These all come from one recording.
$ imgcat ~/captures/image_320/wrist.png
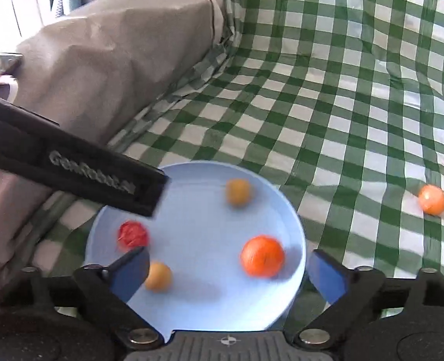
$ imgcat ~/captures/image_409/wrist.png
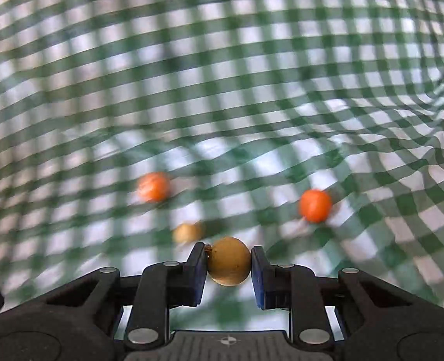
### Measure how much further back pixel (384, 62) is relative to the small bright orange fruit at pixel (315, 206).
approx. 0.195 meters

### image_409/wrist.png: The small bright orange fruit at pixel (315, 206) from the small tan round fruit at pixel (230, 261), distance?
approx. 0.209 meters

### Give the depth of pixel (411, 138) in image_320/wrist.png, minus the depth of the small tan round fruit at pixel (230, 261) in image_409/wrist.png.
0.260 meters

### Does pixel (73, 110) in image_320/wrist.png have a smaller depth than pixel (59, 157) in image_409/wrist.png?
yep

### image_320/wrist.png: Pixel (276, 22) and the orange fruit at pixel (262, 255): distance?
approx. 0.472 meters

